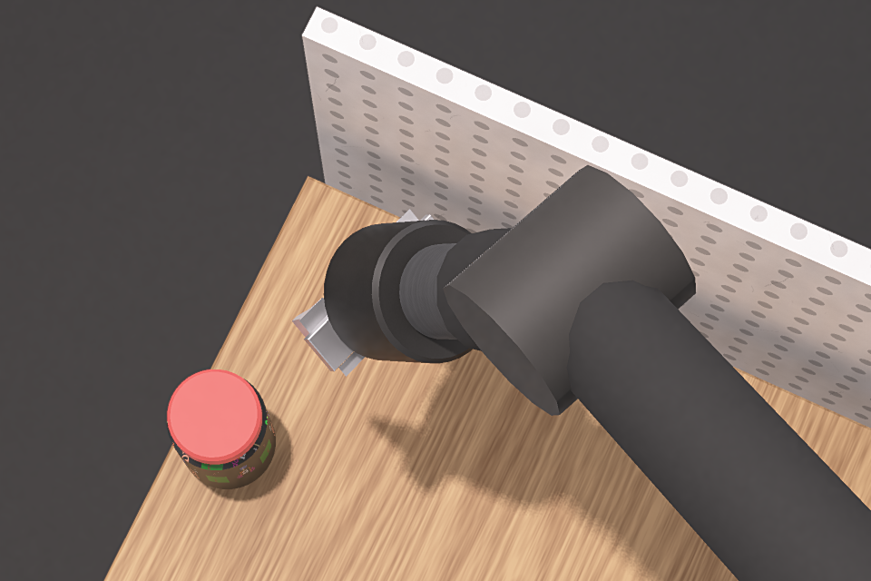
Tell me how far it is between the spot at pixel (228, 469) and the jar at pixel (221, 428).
0.1 feet
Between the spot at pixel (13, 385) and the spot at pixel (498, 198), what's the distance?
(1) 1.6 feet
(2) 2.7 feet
2
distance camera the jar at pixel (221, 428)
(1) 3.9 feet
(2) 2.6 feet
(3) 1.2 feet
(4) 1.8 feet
1
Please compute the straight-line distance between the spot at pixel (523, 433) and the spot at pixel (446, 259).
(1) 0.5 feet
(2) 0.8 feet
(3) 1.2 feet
3
